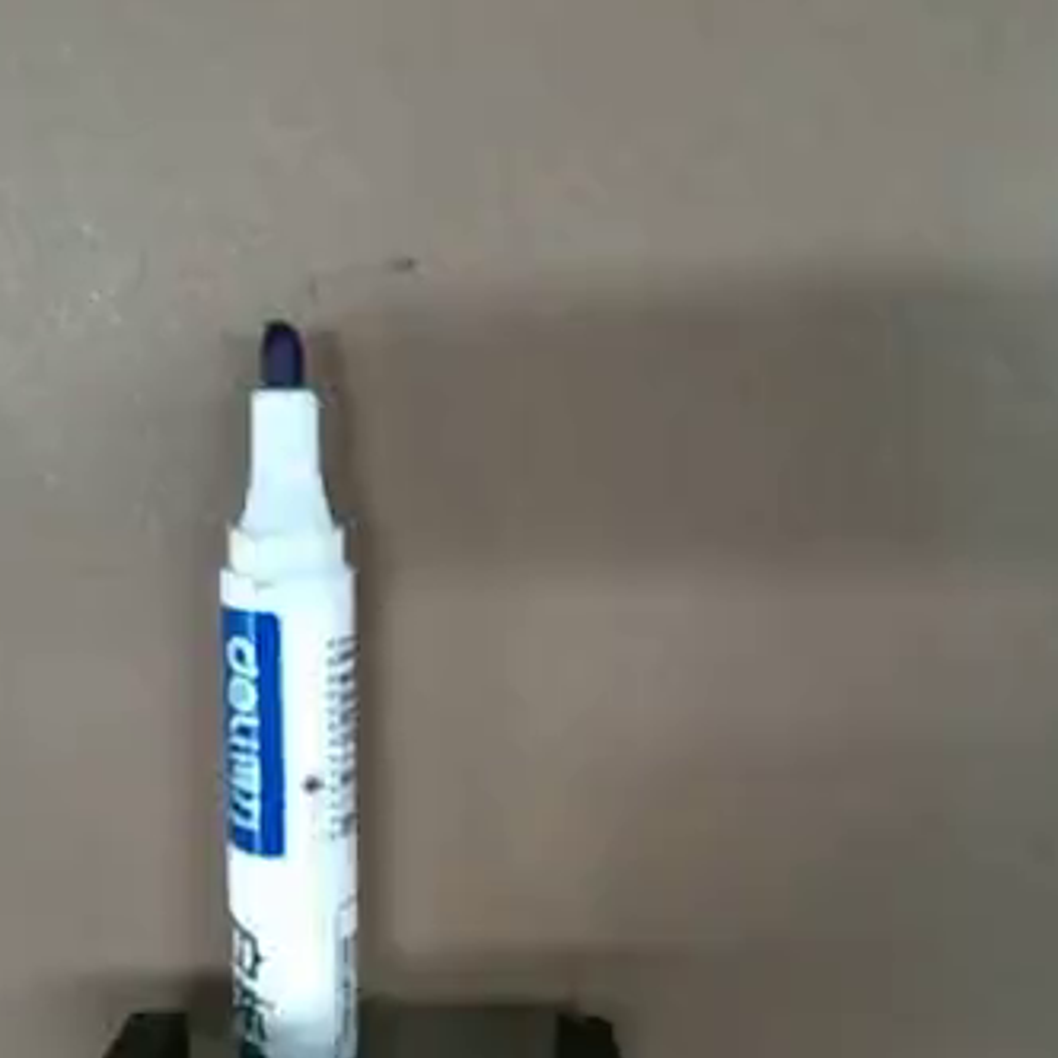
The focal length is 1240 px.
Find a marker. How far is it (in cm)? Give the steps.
Pixel: (288, 584)
Opposite edges: (229, 870), (356, 869)
Apparent size = √((356 − 229)² + (870 − 869)²) = 127 px
Physical size ≈ 1.4 cm
Distance = focal length × physical size ÷ apparent size = 1240 × 1.4 ÷ 127 = 13.7 cm
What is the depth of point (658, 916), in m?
0.15
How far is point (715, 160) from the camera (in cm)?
13.2
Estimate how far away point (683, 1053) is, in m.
0.16
